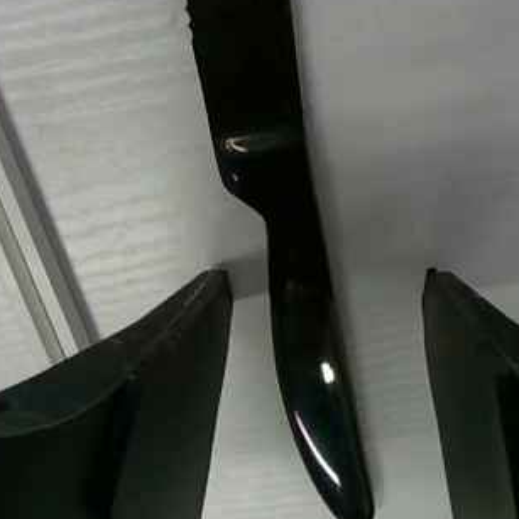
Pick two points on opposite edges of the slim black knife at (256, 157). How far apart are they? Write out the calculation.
Actual size ≈ 1.8 cm
Opposite edges: (218, 164), (307, 150)
Size in the image = √((307 - 218)² + (164 - 150)²) = 90 px
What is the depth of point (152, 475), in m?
0.09
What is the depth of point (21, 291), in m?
0.15
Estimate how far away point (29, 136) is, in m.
0.14
